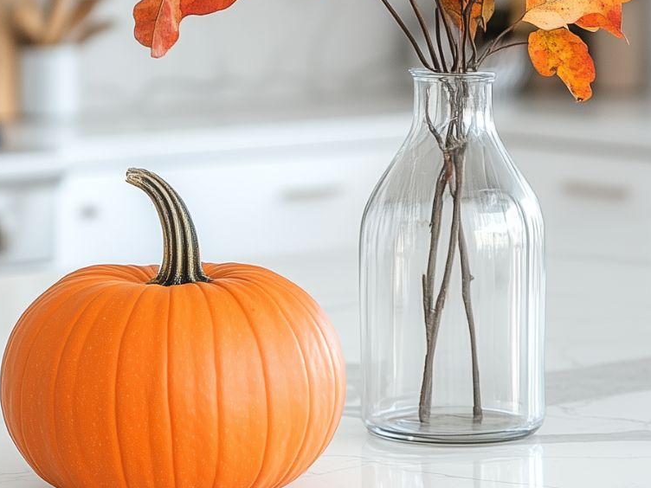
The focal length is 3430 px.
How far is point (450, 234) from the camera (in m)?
2.02
